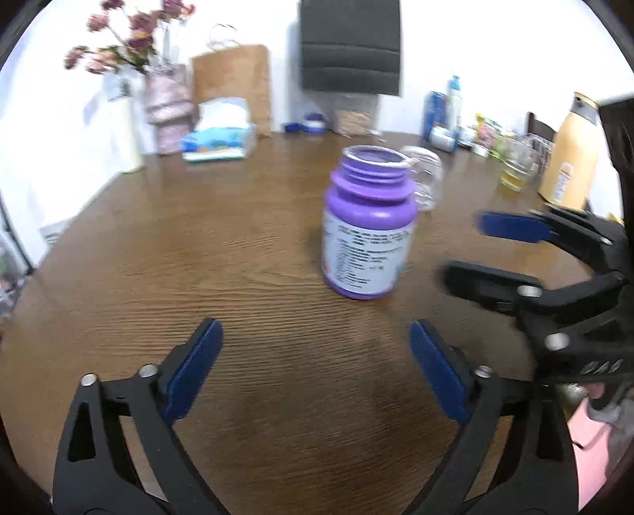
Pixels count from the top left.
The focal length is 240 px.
1. What's the depth to the point at x=341, y=359? Tell me briefly.
The depth is 5.6 inches.
2. Range to the point at x=310, y=385? Tell me briefly.
Close to 5.1 inches.
3. How far is the point at x=493, y=272 to the point at x=509, y=335? Tell me briefly.
About 4.6 inches.
4. How far away does the point at x=509, y=335 sit from the point where this was shot? Tell me briefly.
Estimated at 5.7 inches.
5. Which of the point at x=431, y=292 and the point at x=493, y=272 is the camera farther from? Tell me briefly.
The point at x=431, y=292 lies farther out.
6. distance camera the point at x=272, y=309
Tell me briefly.
6.8 inches or so.
7. Range to the point at x=359, y=374? Tell me briefly.
Looks like 5.3 inches.
